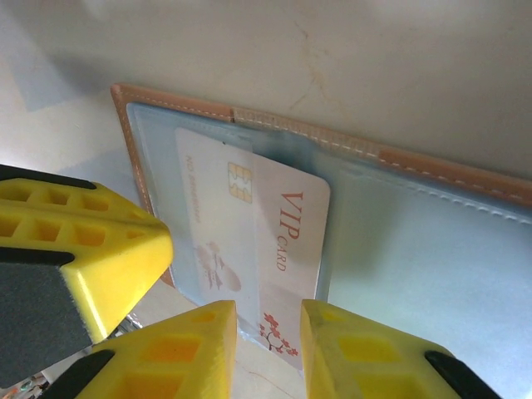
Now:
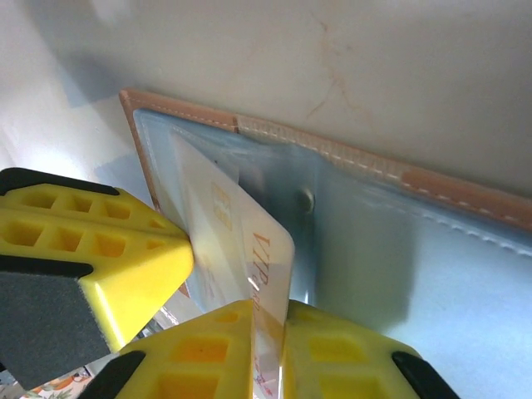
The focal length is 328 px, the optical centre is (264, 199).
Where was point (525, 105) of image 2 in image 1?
[454, 95]
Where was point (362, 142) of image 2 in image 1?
[337, 128]
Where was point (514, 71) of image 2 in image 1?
[446, 71]
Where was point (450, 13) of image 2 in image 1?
[401, 28]
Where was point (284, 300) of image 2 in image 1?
moved
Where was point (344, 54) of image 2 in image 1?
[322, 56]
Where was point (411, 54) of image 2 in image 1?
[373, 57]
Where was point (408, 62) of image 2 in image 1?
[372, 64]
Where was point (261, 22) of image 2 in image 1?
[251, 28]
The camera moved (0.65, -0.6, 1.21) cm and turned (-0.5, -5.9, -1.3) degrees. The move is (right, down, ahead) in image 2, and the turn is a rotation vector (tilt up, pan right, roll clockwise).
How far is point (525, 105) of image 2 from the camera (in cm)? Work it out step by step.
In image 1: (454, 95)
Lens distortion: small
Without the rotation = (454, 95) rotated by (0.5, 5.9, 1.3) degrees = (505, 90)
Disparity in x = 505 − 525 = -20 px
Pixels from centre = 505 − 264 = 241 px
Depth = (focal length × move right − pixels from centre × move ahead) ÷ disparity = (328 × 0.65 − 241 × 1.21) ÷ (-20) = (213.2 − 291.61) ÷ (-20) = -78.41 ÷ (-20) = 3.9 cm
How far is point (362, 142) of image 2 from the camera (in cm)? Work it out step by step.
In image 1: (337, 128)
Lens distortion: small
Without the rotation = (337, 128) rotated by (0.5, 5.9, 1.3) degrees = (375, 125)
Disparity in y = 125 − 142 = -17 px
Pixels from centre = 125 − 199 = -74 px
Depth = (focal length × move down − pixels from centre × move ahead) ÷ disparity = (328 × (-0.6) − (-74) × 1.21) ÷ (-17) = (-196.8 − (-89.54)) ÷ (-17) = -107.26 ÷ (-17) = 6.3 cm
